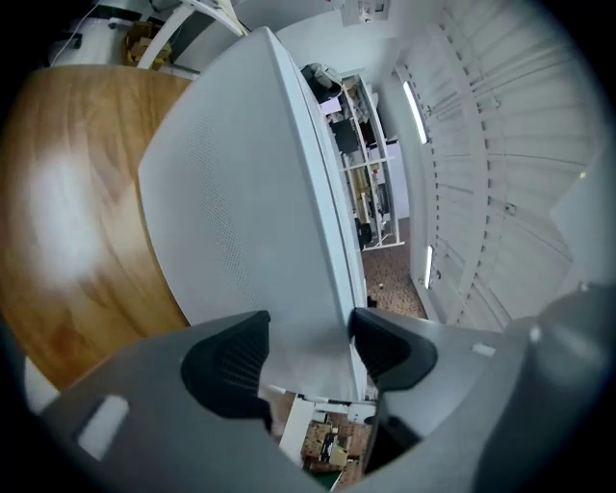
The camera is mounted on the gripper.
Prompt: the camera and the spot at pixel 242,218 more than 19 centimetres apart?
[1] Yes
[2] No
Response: [2]

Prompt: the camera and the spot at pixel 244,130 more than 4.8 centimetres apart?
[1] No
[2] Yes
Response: [2]

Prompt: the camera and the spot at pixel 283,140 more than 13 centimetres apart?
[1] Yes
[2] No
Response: [2]

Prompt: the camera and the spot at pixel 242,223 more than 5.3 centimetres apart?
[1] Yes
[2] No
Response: [1]

